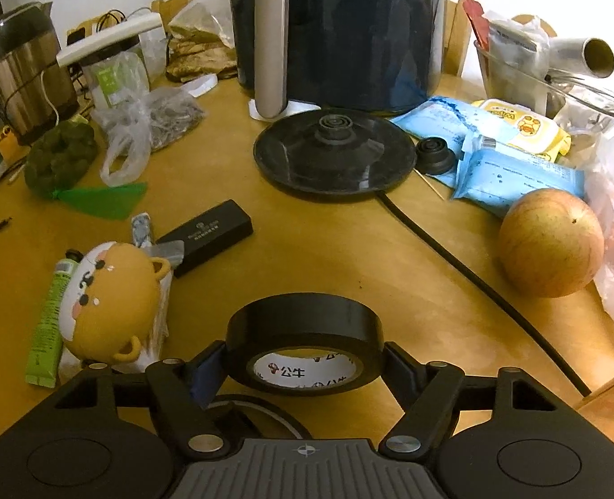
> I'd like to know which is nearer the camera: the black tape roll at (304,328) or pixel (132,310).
black tape roll at (304,328)
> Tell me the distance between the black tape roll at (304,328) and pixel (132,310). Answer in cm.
9.1
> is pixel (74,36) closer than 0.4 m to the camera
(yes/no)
No.
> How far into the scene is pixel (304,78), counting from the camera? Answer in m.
0.330
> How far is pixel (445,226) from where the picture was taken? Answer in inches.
9.6
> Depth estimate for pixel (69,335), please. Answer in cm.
12.9
